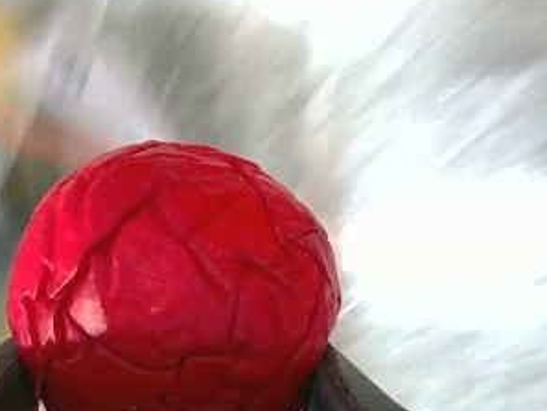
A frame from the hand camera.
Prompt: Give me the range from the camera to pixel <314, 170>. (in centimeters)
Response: about 28 centimeters

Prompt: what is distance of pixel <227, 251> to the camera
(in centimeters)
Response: about 12 centimeters

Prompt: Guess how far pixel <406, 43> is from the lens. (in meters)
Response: about 0.25 meters

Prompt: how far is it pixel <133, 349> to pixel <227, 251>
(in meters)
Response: about 0.02 meters

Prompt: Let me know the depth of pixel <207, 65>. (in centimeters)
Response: about 29 centimeters

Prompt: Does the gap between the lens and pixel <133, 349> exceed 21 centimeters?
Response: no

